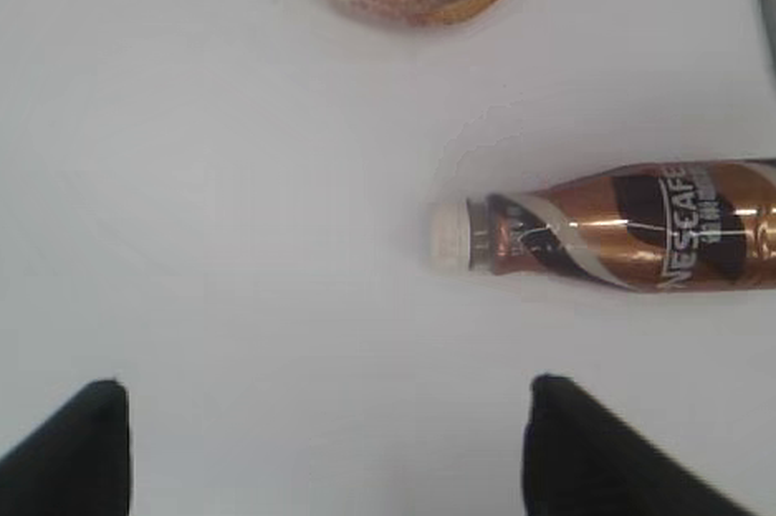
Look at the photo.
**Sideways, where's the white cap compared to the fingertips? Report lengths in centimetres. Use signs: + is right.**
+5.8

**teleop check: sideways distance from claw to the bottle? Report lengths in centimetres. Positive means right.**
+15.1

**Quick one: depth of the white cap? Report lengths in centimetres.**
35.9

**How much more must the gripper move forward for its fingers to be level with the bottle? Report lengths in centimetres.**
21.6

